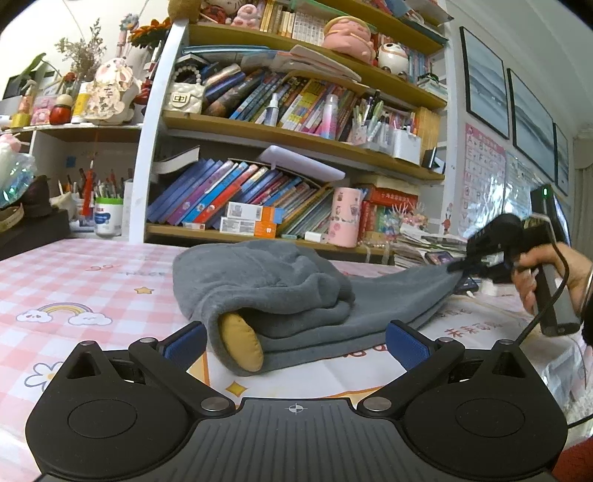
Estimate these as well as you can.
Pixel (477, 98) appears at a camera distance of 1.13 m.
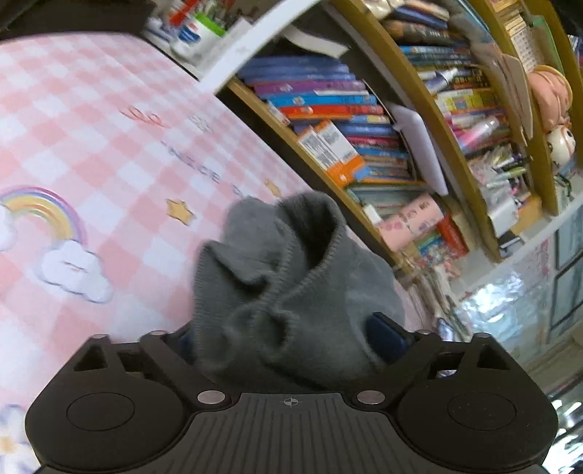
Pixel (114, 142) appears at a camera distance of 0.17 m.
